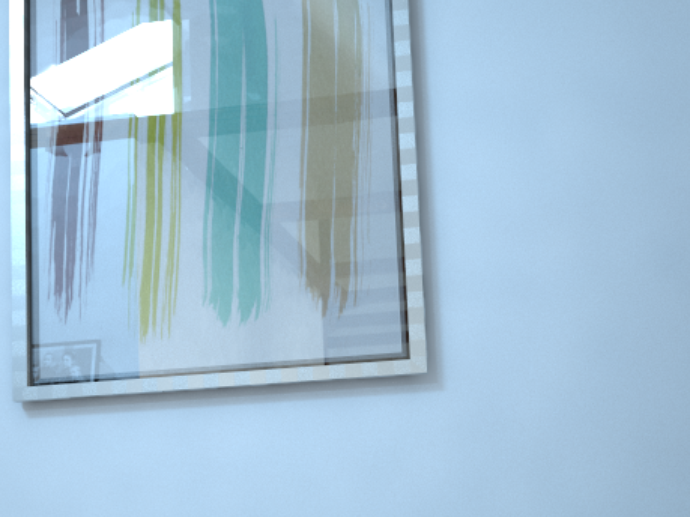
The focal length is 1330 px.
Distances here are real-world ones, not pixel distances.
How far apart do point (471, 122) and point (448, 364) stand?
550 millimetres

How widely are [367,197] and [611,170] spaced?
21.2 inches

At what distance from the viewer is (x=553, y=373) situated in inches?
113

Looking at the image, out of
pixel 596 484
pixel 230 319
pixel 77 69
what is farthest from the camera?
pixel 77 69

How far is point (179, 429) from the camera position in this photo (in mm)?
3009

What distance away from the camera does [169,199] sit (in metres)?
3.10

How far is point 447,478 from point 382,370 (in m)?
0.27

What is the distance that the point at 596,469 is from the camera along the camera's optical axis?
281 cm

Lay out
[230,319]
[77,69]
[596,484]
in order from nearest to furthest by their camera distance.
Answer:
[596,484]
[230,319]
[77,69]

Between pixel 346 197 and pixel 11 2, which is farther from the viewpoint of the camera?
pixel 11 2

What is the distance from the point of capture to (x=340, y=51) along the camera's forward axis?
10.1 feet

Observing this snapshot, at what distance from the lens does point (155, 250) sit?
10.1 feet

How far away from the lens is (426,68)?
3.08m

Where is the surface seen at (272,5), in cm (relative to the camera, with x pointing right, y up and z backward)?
(-17, 58, -315)

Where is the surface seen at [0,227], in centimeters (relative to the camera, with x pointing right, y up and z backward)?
(-82, 7, -320)

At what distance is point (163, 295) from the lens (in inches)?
120

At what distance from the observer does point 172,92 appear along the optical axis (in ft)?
10.3

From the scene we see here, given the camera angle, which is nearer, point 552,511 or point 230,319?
point 552,511

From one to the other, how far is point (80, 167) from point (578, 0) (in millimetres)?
1203

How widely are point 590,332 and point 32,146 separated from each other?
138cm

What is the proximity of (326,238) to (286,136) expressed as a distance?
26 cm

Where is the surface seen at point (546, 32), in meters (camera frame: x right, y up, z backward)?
(0.45, 0.50, -3.04)
